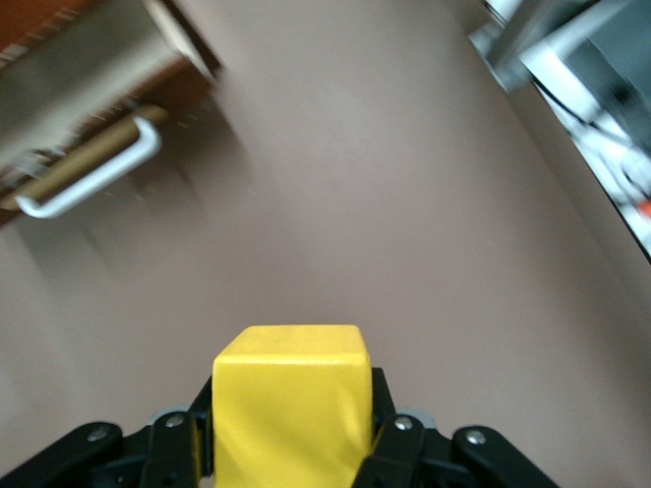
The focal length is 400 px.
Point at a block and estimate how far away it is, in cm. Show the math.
Location: (292, 393)
Opposite edges: (213, 406), (371, 406)
Size in the image = 371 - 213 = 158 px
Real size ≈ 5.1 cm
Depth = focal length · real size / size in the image = 400 · 5.1 / 158 = 12.9 cm
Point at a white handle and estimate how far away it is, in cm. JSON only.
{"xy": [148, 144], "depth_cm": 41.1}
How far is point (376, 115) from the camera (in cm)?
55.5
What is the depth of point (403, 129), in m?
0.55
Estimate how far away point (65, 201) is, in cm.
41.7
